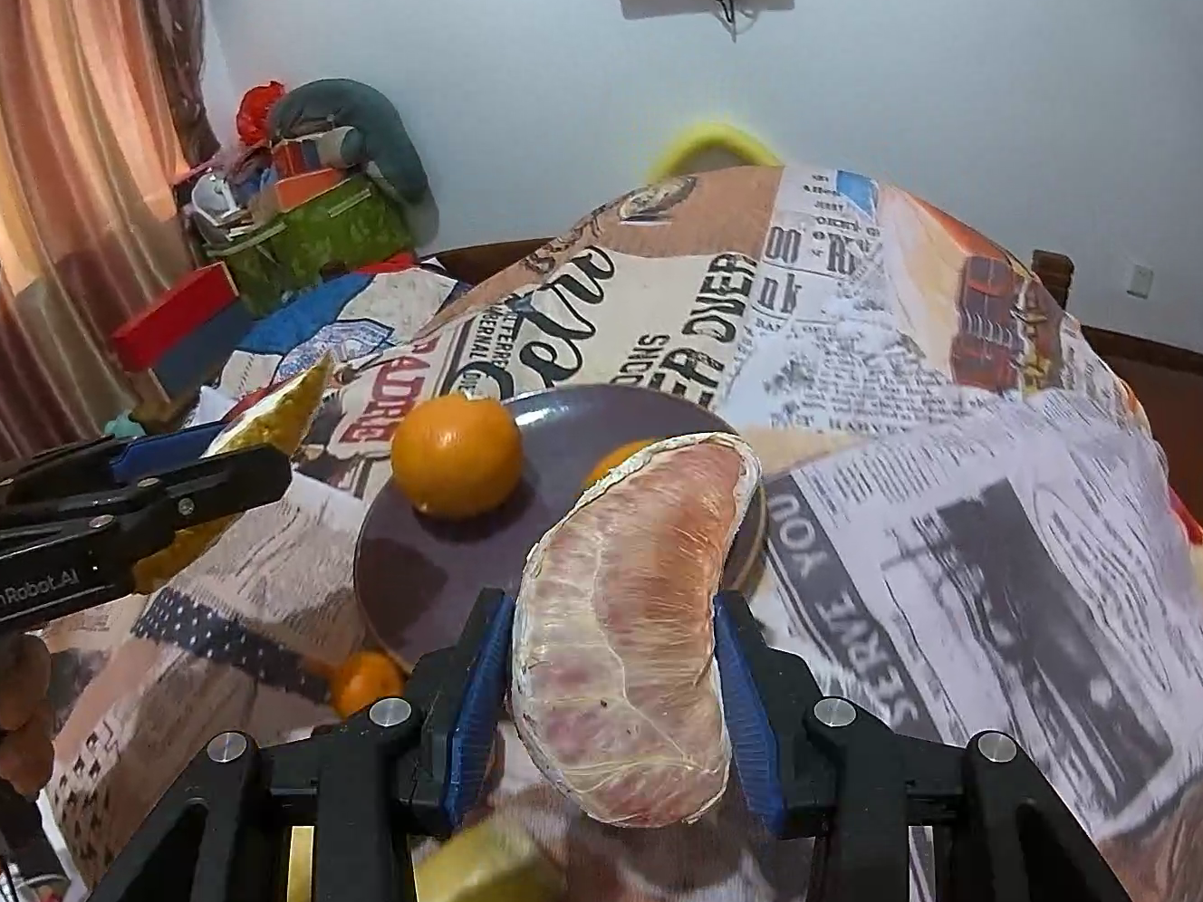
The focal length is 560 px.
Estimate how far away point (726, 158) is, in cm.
121.9
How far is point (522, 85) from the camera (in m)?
1.235
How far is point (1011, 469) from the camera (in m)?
0.239
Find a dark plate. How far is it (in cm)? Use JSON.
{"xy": [477, 569], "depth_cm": 25.4}
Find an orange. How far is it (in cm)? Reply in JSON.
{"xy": [457, 457], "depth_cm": 24.7}
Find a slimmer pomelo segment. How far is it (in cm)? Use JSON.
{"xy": [636, 641], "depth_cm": 11.1}
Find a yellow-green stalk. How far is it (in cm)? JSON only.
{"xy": [459, 895], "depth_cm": 11.9}
